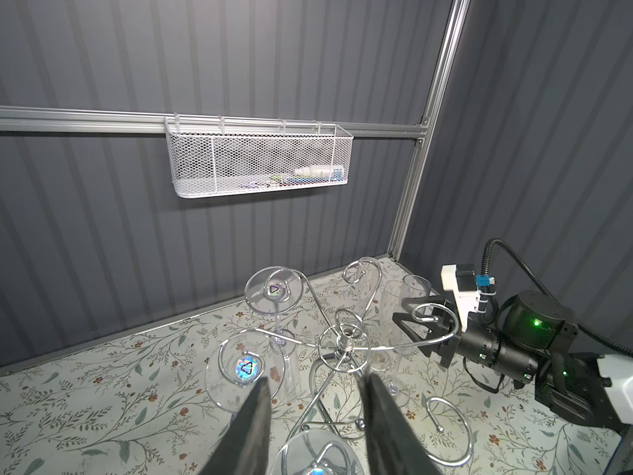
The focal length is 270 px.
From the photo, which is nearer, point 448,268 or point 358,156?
point 448,268

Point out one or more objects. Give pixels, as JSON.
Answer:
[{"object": "hooks", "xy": [450, 463]}]

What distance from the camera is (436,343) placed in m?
0.423

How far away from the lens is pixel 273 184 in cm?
57.0

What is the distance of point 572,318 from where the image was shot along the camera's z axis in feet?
1.171

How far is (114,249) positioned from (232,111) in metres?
0.386

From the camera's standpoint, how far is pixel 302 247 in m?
0.872

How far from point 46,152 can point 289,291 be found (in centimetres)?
49.9

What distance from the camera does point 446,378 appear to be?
63.8 cm

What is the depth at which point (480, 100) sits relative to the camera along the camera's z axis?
74.9 cm

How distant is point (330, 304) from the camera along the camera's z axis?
81.0 cm

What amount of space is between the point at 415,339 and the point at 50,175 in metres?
0.701

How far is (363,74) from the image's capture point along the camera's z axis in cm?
70.4

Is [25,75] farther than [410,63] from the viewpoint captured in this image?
No

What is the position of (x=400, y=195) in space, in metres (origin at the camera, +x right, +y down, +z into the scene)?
(0.320, -0.149, 1.007)

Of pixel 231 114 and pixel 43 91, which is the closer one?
pixel 43 91

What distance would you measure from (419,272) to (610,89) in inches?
26.44

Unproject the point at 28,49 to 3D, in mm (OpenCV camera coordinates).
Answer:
(-438, -267, 405)
